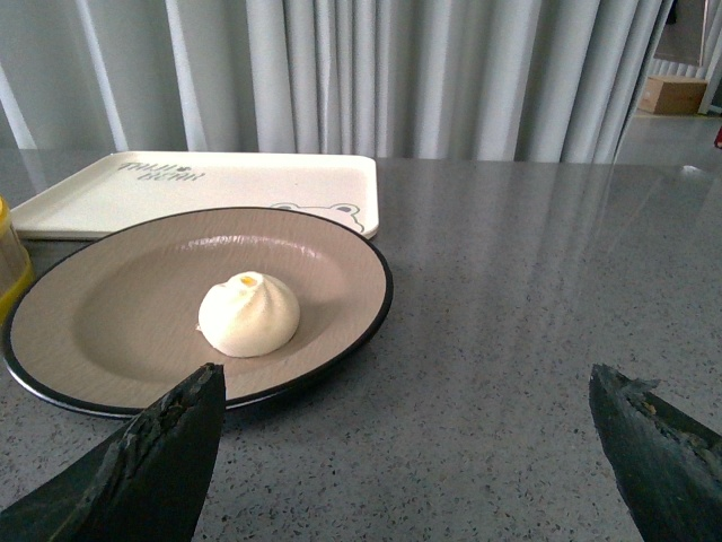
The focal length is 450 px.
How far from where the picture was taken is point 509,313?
0.342 metres

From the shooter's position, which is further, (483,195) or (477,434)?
(483,195)

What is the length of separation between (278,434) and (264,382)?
0.045 m

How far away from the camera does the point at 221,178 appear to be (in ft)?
1.990

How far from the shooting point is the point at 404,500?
20.8 cm

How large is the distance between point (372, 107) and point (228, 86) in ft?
0.730

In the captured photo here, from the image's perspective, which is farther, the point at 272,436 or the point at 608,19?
the point at 608,19

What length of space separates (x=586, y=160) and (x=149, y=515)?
782 millimetres

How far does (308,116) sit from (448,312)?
0.452 metres

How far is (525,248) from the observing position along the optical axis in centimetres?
44.0

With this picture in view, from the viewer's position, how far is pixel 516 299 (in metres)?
0.360

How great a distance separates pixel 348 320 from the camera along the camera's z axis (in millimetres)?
260

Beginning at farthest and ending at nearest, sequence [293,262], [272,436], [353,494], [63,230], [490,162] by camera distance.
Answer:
[490,162] → [63,230] → [293,262] → [272,436] → [353,494]

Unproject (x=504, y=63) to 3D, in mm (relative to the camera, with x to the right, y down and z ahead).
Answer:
(206, -306, 642)

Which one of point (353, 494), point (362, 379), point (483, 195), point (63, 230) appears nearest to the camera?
point (353, 494)

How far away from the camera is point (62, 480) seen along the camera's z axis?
0.064 meters

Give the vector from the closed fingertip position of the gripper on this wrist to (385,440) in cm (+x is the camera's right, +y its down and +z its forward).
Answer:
(0.5, 6.5, 13.7)

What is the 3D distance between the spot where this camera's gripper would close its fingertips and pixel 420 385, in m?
0.181

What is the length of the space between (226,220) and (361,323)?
17.3 centimetres

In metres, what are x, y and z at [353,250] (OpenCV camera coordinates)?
(-0.006, -0.019, 0.328)

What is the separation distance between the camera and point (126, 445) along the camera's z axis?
7.1cm

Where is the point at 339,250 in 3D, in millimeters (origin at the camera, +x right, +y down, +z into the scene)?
(-17, -20, 334)

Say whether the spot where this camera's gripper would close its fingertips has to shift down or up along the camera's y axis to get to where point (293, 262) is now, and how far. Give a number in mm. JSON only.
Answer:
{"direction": "up", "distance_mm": 33}

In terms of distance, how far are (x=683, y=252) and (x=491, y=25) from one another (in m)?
0.408

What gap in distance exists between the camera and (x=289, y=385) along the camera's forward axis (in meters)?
0.207

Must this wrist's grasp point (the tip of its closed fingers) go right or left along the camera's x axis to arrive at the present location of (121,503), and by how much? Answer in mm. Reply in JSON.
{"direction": "left", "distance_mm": 42}
